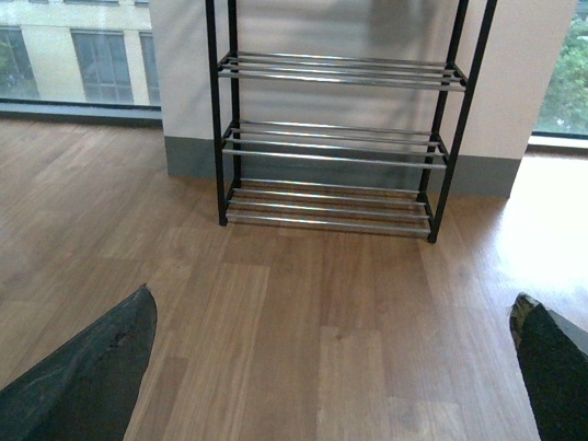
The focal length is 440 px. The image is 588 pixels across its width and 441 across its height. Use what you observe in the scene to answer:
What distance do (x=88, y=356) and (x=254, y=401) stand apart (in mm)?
620

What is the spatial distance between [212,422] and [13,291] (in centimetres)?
47.9

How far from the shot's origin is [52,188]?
1.140 meters

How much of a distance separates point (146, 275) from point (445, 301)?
57.8 centimetres

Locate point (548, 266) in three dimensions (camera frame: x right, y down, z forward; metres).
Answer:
(0.533, 0.096, 0.917)

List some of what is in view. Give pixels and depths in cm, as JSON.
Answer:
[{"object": "shoe rack", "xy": [335, 68], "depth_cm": 99.7}]

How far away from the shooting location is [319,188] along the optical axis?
119.2cm

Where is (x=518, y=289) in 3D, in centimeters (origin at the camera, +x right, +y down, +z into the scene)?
(43.9, 13.5, 85.6)

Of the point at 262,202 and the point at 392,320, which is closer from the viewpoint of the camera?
the point at 392,320

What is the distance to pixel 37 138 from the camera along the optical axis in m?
1.414

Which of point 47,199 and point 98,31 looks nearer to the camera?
point 47,199

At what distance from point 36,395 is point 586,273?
3.473ft

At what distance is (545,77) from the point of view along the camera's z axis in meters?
1.005

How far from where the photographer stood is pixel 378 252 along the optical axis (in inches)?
37.28

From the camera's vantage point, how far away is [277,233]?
3.277 feet

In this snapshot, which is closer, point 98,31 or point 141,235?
point 141,235

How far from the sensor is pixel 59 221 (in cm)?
101.0

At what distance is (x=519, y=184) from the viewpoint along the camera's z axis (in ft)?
4.046
